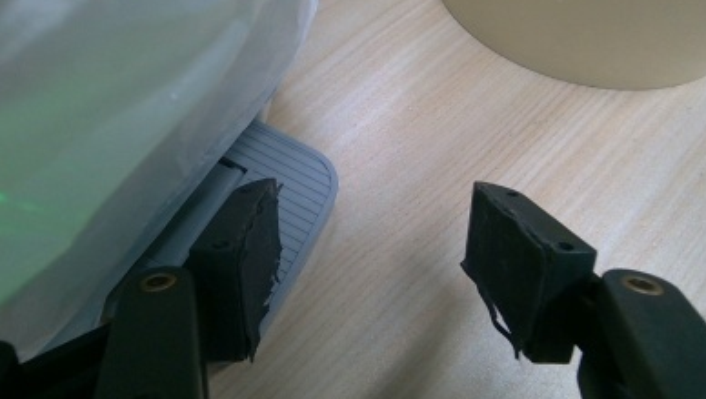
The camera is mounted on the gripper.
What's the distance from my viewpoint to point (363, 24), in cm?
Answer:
16.6 cm
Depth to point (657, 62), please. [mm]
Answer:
141 mm
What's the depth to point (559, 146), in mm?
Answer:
140 mm
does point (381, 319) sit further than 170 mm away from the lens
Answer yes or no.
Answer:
no
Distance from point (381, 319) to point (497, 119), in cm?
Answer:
8.4 cm
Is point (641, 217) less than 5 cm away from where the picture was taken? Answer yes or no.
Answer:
no
